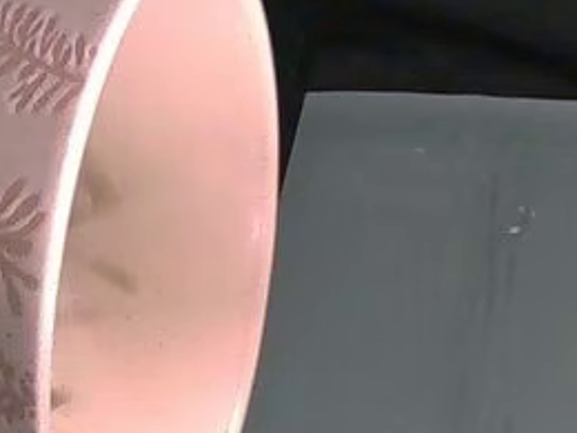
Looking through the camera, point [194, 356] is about 228mm away.
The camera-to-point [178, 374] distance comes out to 226mm.
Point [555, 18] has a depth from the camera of 886mm.
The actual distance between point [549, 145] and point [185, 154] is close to 777mm.
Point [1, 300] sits 113mm from the camera.
